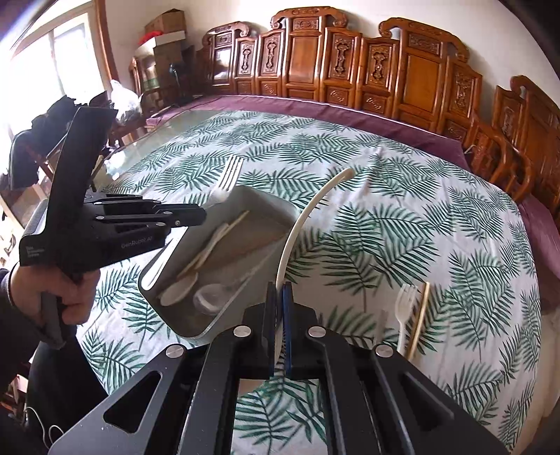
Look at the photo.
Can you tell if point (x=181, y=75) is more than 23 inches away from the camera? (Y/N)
Y

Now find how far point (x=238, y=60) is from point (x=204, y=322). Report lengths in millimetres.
1704 millimetres

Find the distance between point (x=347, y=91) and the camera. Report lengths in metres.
0.978 metres

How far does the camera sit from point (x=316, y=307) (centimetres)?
24.2 centimetres

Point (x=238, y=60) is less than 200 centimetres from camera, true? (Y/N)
Y

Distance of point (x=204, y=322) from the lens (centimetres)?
23.5 centimetres

